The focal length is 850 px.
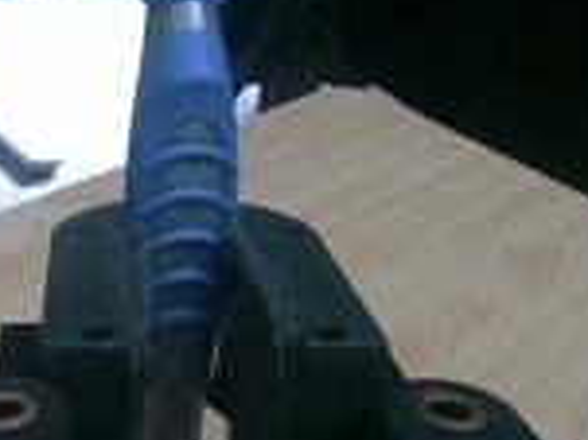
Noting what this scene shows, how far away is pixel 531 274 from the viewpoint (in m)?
0.445

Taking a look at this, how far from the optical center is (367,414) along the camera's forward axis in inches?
3.09

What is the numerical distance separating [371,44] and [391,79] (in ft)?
0.233

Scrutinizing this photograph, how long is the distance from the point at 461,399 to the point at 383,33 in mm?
1523

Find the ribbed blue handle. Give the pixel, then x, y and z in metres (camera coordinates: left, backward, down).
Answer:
(177, 177), at (0.014, -0.098, -0.005)

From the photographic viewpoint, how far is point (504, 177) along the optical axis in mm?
521

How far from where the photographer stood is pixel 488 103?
1.453 meters

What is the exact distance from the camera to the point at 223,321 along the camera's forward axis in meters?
0.099

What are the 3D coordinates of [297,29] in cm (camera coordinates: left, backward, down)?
(0.1, -144.7, -31.4)

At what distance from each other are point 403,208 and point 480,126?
3.410 ft

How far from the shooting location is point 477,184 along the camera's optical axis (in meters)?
0.508

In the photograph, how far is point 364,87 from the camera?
1597mm

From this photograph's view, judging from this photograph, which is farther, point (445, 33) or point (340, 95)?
point (445, 33)

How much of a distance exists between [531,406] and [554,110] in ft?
3.544

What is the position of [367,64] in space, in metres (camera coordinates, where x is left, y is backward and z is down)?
(-0.121, -1.587, -0.276)

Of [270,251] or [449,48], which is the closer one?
[270,251]

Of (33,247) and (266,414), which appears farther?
(33,247)

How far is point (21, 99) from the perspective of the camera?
1.697 meters
